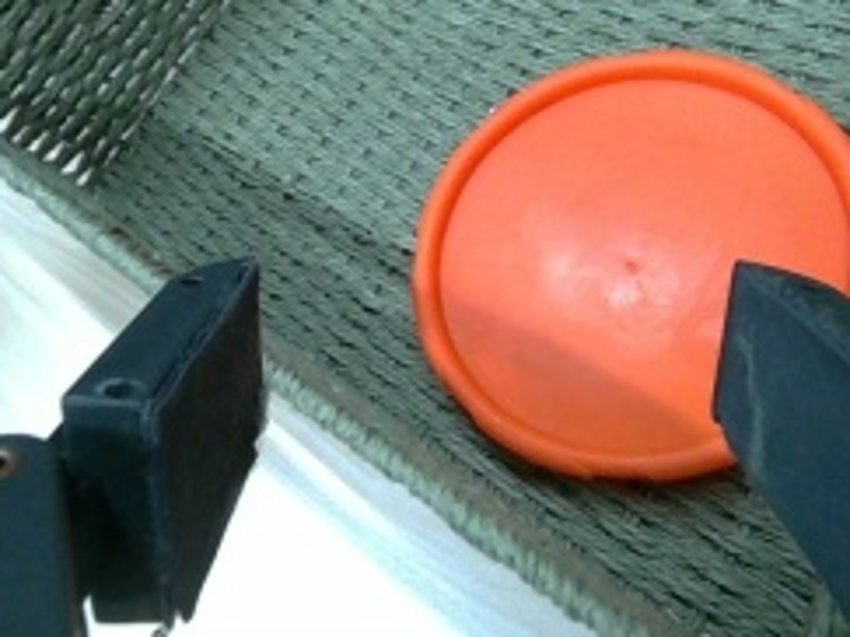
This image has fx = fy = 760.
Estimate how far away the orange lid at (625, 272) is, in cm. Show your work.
Real size ≈ 14.7 cm
Opposite edges: (482, 426), (794, 91)
Size in pixels = √((794 - 482)² + (426 - 91)²) = 458 px
Distance from the camera = focal length × real size / size in pixels = 760 × 14.7 / 458 = 24.4 cm
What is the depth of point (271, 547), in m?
0.289
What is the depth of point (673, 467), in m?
0.216
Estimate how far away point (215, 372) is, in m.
0.081
